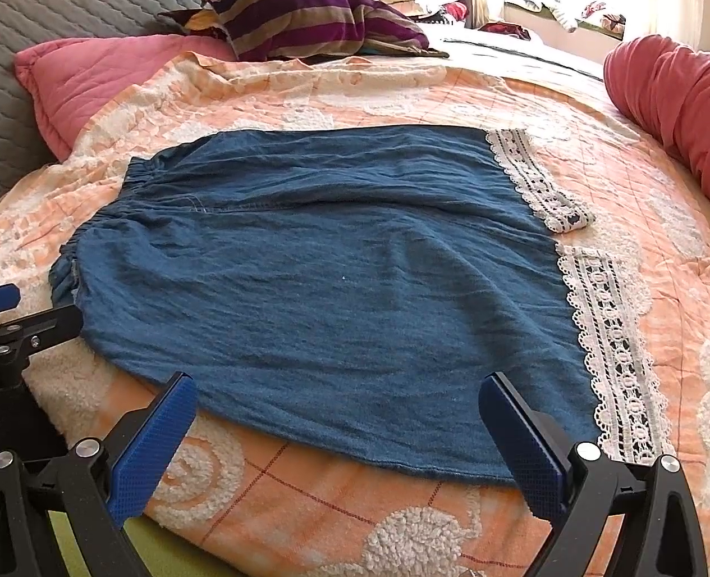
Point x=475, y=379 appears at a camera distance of 6.9 inches.
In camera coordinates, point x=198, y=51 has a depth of 22.7 inches.
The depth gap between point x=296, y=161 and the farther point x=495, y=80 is 8.3 inches.
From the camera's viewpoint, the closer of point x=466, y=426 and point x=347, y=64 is point x=466, y=426.
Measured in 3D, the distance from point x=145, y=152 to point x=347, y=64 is 16.8 inches.
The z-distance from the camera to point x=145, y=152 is 16.5 inches.
